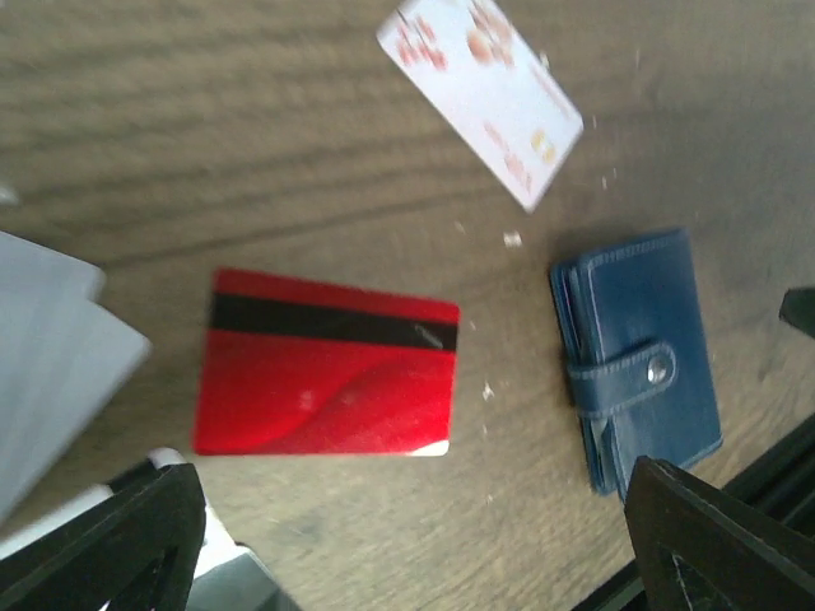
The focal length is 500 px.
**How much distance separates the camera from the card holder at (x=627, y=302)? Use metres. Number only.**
0.199

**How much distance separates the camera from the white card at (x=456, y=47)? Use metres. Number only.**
0.185

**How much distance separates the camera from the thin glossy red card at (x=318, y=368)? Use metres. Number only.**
0.157

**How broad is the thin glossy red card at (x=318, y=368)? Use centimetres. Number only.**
5.3

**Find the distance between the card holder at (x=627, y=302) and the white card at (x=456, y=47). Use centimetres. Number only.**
11.8

